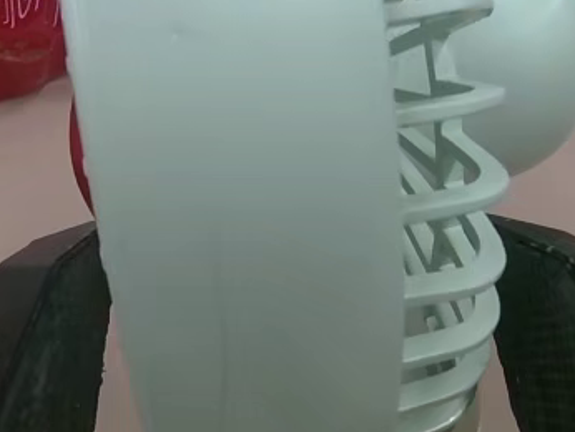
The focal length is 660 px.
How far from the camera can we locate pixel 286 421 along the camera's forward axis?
0.067 m

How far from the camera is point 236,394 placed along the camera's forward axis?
6.5 cm

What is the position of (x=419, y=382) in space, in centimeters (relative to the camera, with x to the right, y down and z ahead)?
(1.6, 2.1, 8.2)

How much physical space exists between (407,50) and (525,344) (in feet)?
0.129

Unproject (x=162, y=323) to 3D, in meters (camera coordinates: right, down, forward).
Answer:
(-0.012, 0.010, 0.060)

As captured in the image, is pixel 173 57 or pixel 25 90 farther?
pixel 25 90

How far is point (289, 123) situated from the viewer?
0.057 m

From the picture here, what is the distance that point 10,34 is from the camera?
596 mm

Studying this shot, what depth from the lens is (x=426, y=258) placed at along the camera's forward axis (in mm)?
77

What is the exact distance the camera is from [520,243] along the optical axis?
0.085 metres

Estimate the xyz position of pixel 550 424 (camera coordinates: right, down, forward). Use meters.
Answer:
(0.031, 0.024, 0.077)

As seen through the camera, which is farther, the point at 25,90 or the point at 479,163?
the point at 25,90

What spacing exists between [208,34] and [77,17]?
0.038 feet

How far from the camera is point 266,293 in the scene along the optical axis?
61 millimetres

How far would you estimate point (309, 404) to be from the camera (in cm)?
6.6

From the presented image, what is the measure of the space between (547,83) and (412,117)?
0.140ft

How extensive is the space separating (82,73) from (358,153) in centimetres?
2.5

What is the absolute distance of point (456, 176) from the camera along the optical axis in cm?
7.6

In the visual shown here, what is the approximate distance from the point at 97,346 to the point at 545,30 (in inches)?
3.21
